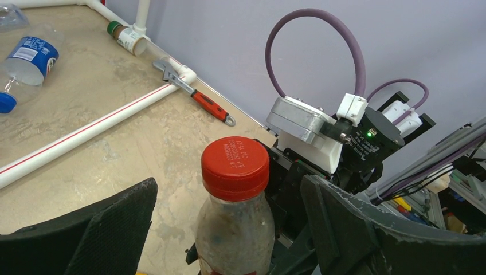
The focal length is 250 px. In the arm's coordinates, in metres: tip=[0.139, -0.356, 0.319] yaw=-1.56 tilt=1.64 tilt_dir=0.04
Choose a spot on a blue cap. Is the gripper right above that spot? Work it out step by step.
Blue cap: pixel (7, 99)
Going straight down, the gripper lands at: (234, 179)
Error right in the picture ≈ -0.289 m
Error up in the picture ≈ 0.232 m
Picture right, in the arm's axes = (cos(yaw), sin(yaw)) = (cos(-1.56), sin(-1.56)) = (0.011, -1.000)
Picture up, in the arm's axes = (-sin(yaw), cos(yaw)) = (1.000, 0.011)
Move = error right · picture right + error up · picture up = -0.289 · (0.011, -1.000) + 0.232 · (1.000, 0.011) = (0.229, 0.292) m
Goal = tip + move = (0.139, -0.356) + (0.229, 0.292) = (0.368, -0.064) m
Length of the move = √(0.229² + 0.292²) = 0.371 m
Lined up (within 0.02 m)? 0.371 ≥ 0.02, so no
